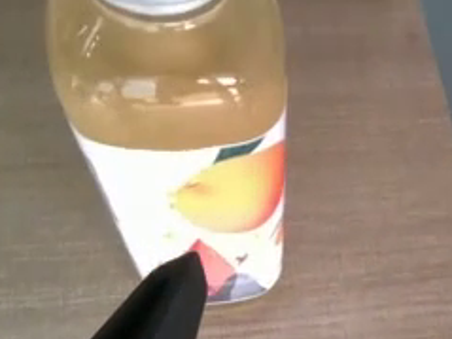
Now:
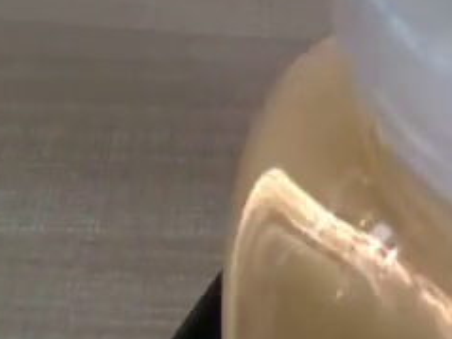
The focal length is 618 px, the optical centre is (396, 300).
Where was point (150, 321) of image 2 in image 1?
[31, 159]
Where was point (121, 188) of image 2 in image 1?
out of view
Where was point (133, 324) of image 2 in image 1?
[20, 162]
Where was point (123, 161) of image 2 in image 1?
out of view
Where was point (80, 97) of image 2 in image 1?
out of view
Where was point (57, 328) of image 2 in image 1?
out of view
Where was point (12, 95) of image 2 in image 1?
out of view
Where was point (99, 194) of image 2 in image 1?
out of view
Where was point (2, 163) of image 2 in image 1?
out of view
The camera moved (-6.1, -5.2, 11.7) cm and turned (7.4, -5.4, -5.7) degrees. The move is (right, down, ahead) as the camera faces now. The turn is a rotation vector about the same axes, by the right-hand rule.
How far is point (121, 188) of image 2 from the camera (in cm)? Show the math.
Same point in image 1: out of view, so can't triangulate
Estimated depth ≈ 22.7 cm
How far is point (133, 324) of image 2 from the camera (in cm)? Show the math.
Same point in image 1: (20, 162)
Lens distortion: small
With the camera's turn undone = (20, 162) rotated by (-7.4, 5.4, 5.7) degrees = (113, 217)
Disparity in y = 217 − 324 = -107 px
Pixels from centre = 217 − 300 = -83 px
Depth = (focal length × move down − pixels from centre × move ahead) ÷ disparity = (618 × (-5.2) − (-83) × 11.7) ÷ (-107) = (-3213.6 − (-971.1)) ÷ (-107) = -2242.5 ÷ (-107) = 21.0 cm
